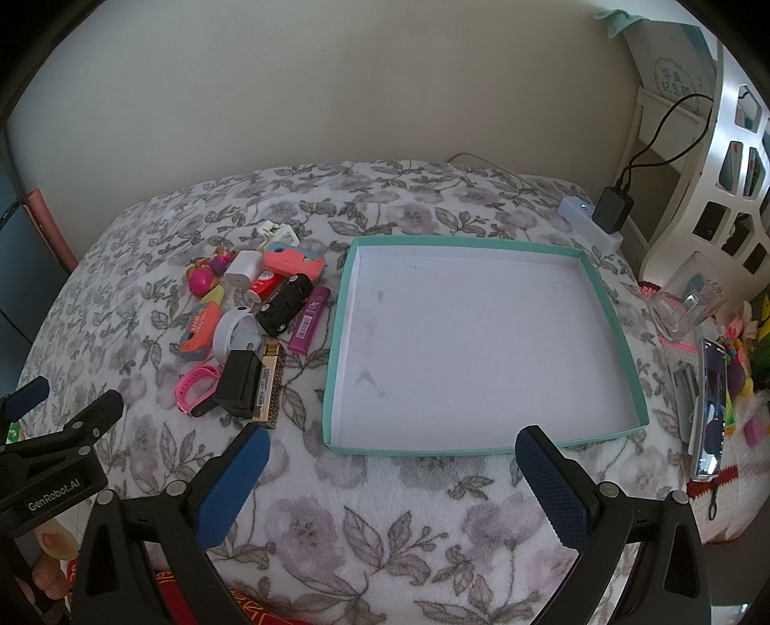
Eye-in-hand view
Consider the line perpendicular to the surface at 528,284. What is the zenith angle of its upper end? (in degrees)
0°
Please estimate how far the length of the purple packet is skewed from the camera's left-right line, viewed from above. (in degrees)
78°
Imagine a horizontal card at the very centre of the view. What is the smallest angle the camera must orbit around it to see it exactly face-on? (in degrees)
38°
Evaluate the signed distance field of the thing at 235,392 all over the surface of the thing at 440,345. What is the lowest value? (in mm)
61 millimetres
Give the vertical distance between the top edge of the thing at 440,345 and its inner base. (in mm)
23 millimetres
